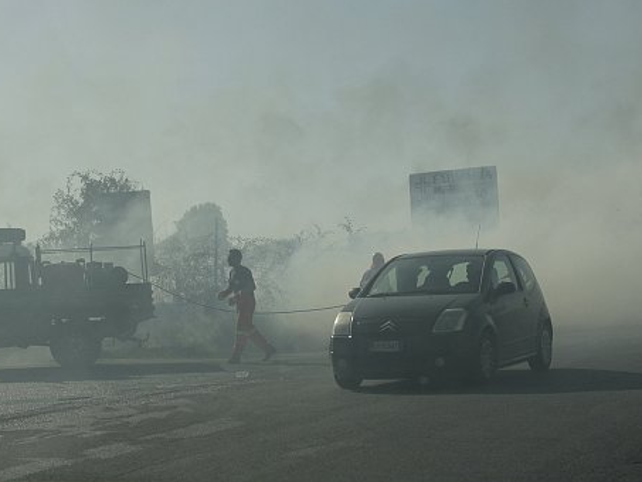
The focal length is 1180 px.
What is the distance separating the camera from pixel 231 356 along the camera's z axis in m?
20.2

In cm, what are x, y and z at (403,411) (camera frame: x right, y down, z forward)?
(73, 153, 1060)

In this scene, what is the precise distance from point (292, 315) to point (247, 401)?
72.7 ft

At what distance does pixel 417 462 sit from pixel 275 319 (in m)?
25.2

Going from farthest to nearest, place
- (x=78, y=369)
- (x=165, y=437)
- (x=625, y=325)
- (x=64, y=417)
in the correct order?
1. (x=625, y=325)
2. (x=78, y=369)
3. (x=64, y=417)
4. (x=165, y=437)

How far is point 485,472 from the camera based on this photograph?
714 centimetres

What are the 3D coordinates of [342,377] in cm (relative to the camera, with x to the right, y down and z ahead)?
(23, 151, 1305)

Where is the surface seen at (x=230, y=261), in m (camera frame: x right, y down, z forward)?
(-1.56, 0.35, 20.39)

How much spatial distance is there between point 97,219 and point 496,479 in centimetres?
3878

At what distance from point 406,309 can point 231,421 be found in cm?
322

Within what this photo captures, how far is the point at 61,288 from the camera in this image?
774 inches

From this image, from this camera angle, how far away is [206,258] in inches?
1679

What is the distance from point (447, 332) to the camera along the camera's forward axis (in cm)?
1260

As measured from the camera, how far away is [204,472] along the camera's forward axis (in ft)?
24.4

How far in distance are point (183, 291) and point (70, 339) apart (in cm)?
1944

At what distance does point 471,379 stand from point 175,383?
12.9ft

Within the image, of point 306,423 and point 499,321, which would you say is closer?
point 306,423

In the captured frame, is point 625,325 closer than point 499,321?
No

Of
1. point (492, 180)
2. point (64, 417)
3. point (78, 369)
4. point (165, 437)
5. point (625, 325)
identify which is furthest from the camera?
point (492, 180)

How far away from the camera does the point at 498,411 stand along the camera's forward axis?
10.3 meters

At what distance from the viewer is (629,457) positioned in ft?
24.8

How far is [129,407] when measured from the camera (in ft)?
39.3
